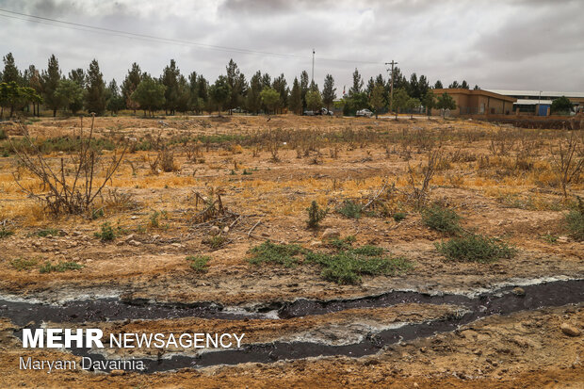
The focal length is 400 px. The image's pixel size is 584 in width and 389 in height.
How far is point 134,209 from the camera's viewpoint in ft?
25.5

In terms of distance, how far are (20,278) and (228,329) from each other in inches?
116

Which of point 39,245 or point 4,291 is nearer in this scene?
point 4,291

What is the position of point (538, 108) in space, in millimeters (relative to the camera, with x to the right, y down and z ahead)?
(43361, -15089, 69625)

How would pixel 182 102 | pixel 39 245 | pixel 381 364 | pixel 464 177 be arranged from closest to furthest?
1. pixel 381 364
2. pixel 39 245
3. pixel 464 177
4. pixel 182 102

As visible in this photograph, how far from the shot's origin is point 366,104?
198 feet

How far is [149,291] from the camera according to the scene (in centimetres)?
472

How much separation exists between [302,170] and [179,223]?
6.10 m

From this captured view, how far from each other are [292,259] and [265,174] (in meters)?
6.65

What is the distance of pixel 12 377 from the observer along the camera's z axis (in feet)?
10.3

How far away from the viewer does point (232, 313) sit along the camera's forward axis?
169 inches

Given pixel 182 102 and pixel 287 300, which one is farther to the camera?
pixel 182 102

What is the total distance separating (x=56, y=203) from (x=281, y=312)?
16.9ft

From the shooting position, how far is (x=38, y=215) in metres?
7.08

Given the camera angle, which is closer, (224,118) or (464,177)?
(464,177)

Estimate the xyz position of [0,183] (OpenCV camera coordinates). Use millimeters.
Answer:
(-7492, -290, 10164)

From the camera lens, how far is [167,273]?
5.18 metres

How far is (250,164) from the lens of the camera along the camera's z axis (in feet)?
47.5

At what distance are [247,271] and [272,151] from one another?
38.6 feet

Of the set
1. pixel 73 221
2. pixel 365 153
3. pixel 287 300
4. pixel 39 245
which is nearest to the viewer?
pixel 287 300

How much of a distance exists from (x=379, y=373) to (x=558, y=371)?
1.48 meters

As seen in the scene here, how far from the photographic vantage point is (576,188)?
9477 mm

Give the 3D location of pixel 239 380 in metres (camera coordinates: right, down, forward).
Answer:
(-0.42, 1.50, 3.19)
